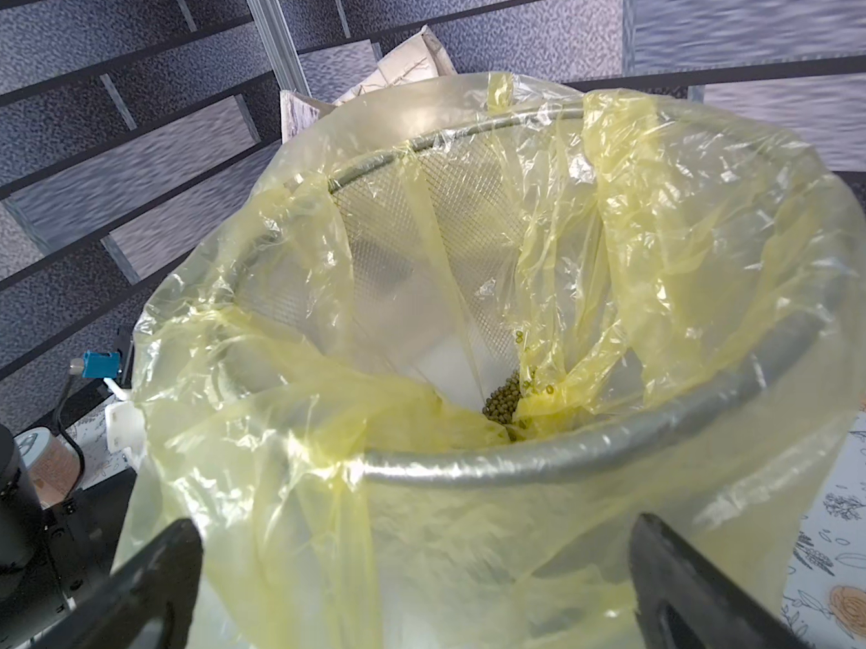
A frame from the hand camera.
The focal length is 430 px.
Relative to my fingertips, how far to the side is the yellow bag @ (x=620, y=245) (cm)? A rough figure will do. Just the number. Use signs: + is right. +11
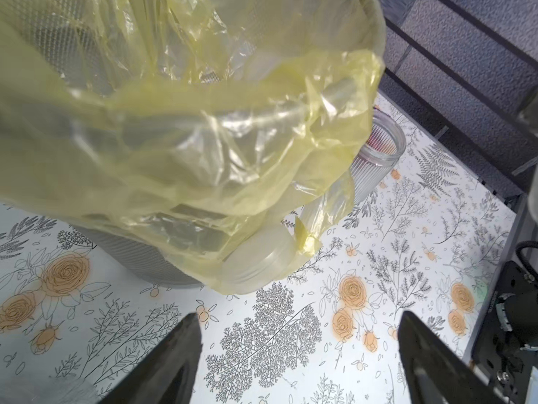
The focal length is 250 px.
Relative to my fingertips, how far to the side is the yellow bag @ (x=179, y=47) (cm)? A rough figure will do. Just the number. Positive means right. -10
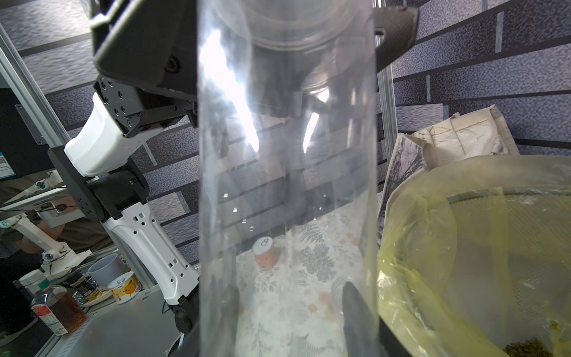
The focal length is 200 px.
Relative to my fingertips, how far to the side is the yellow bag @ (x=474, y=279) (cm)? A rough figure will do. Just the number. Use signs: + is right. +24
